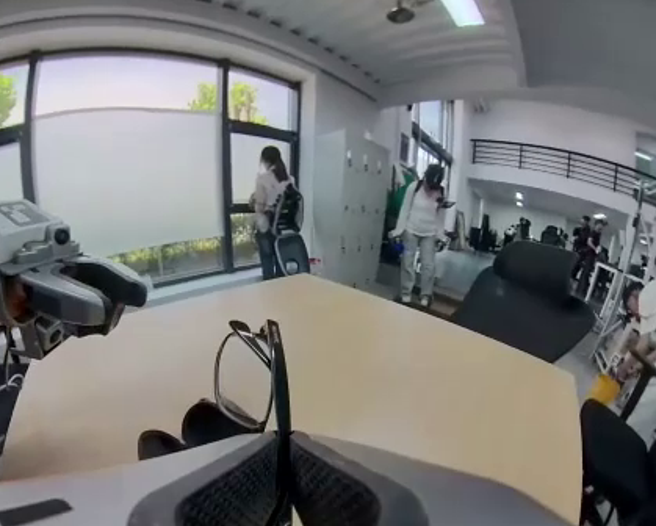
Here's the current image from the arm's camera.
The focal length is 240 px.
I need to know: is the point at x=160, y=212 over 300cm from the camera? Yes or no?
no

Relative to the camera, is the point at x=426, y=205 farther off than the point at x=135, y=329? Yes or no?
yes

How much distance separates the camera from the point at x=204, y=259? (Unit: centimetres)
Somewhere near 232cm.

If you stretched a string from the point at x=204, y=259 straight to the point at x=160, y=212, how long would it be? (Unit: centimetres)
The distance is about 66cm.

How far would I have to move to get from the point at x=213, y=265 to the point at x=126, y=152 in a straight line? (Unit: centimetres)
About 139cm.

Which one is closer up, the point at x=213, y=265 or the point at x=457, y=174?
The point at x=213, y=265 is the nearer one.

